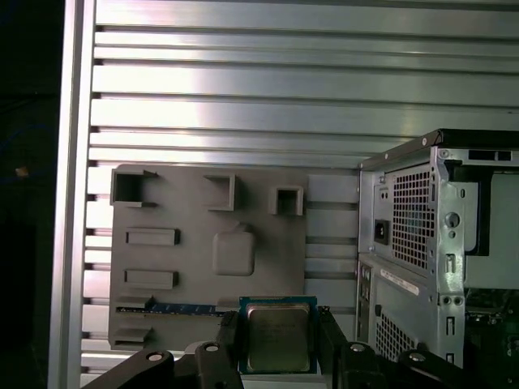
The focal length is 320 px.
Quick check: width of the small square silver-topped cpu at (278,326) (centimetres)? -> 3 cm.
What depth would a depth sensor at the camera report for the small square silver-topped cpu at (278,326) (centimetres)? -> 15 cm.
